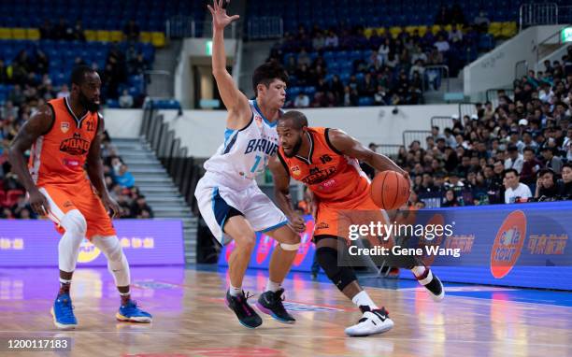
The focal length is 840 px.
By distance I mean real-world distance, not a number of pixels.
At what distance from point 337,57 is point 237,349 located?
22.0 metres

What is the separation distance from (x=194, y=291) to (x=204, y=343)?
5.24 meters

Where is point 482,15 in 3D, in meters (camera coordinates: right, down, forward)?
(6.24, -5.17, 26.59)

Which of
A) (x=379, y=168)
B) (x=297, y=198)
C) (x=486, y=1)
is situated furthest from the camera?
(x=486, y=1)

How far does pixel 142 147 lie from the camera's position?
2511 centimetres

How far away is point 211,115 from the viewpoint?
25531mm

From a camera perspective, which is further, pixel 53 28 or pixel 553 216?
pixel 53 28

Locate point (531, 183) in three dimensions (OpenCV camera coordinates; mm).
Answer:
(4052, 85, 13859)

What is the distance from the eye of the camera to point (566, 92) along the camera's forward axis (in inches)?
680

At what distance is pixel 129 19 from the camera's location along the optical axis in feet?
101

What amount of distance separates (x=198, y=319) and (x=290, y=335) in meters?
1.46

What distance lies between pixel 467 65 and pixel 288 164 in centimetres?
1820

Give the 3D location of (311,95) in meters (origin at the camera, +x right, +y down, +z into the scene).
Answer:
(0.79, -2.54, 25.75)

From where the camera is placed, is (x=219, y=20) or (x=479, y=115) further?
(x=479, y=115)

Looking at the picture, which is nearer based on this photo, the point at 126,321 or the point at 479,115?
the point at 126,321

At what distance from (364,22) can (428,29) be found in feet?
10.7

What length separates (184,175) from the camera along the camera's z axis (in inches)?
928

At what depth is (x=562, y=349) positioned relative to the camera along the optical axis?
18.5ft

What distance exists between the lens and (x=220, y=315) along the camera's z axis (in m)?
8.04

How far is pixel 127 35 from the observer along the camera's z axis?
28.7 m

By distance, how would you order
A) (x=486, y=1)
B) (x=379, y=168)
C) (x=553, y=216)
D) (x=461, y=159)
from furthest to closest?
(x=486, y=1) → (x=461, y=159) → (x=553, y=216) → (x=379, y=168)

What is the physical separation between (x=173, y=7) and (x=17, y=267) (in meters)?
16.3

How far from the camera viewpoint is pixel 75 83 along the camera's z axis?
23.4 ft
